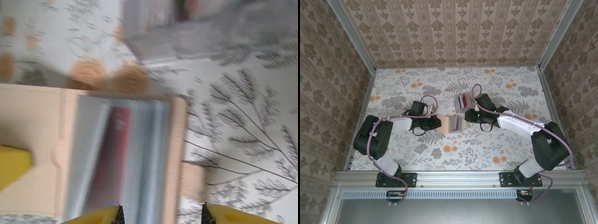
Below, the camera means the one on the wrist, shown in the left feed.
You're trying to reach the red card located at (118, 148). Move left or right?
Left
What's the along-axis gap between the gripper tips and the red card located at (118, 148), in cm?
6.9 cm
